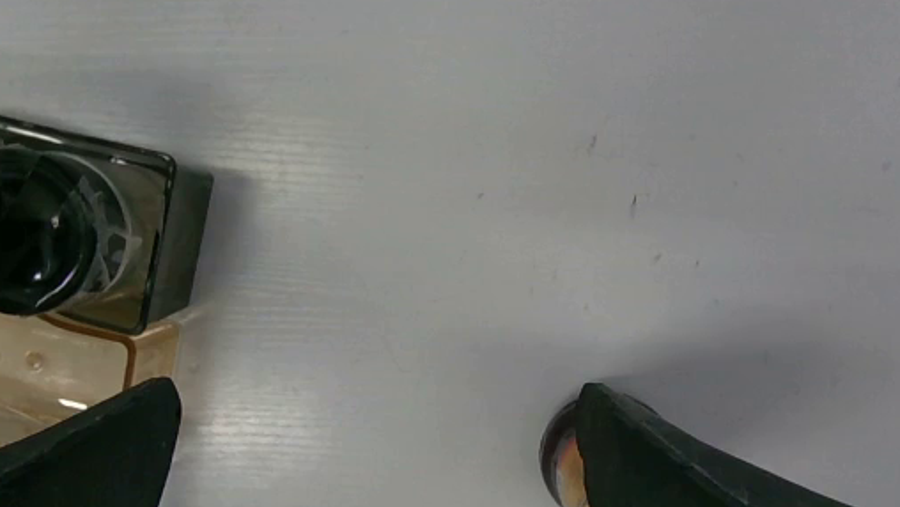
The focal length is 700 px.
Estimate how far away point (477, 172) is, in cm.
34.9
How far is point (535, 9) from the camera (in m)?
0.34
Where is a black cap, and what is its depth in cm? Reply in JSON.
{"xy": [13, 233], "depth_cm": 24.7}
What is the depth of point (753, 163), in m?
0.34
